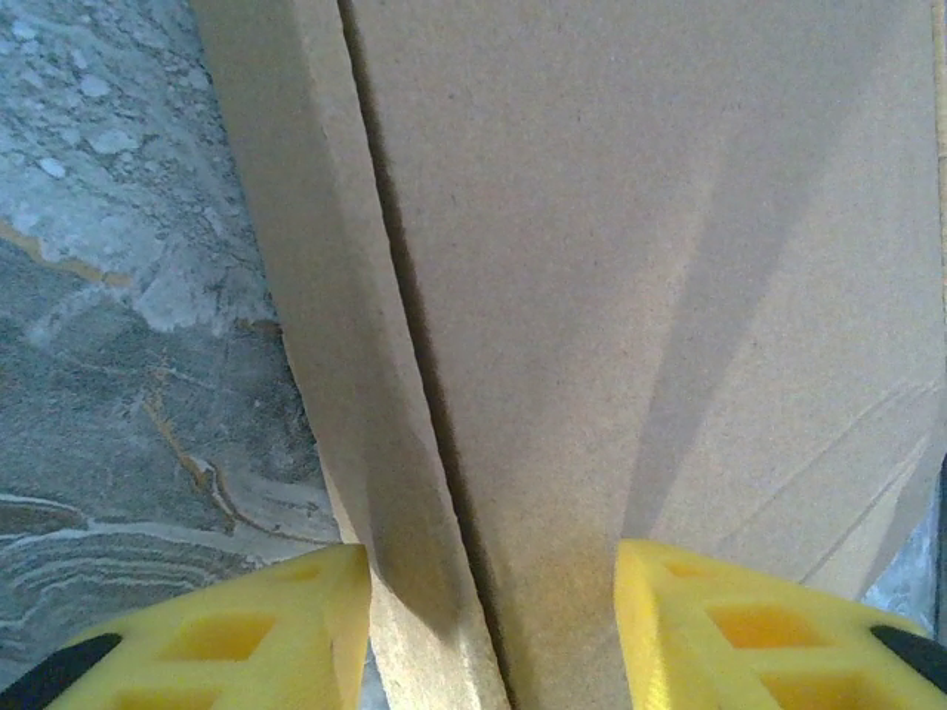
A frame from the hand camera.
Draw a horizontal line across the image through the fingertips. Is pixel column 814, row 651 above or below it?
Below

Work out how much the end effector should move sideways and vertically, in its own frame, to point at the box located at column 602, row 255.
17 mm right, then 48 mm up

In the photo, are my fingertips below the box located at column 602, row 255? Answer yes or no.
Yes

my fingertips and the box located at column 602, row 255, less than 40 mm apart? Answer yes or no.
No

